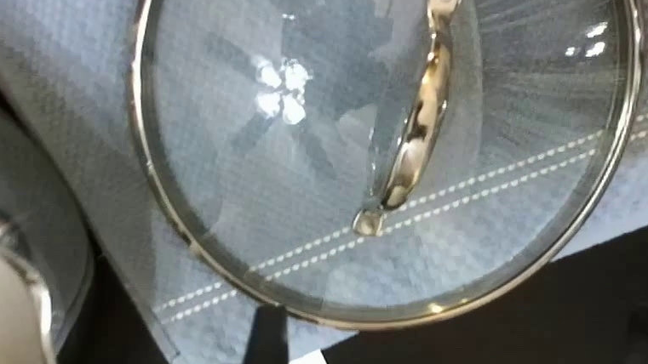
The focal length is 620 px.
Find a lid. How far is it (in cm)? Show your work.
Pixel: (383, 106)
Edge pixels: (140, 146), (623, 146)
Apparent size = 623 - 140 = 483 px
True size ≈ 24.9 cm
Depth = focal length × true size / apparent size = 620 × 24.9 / 483 = 32.0 cm
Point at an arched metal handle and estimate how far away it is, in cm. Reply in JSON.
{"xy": [417, 140], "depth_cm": 27.2}
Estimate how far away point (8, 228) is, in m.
0.321
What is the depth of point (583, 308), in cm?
39.4
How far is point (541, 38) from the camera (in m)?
0.311
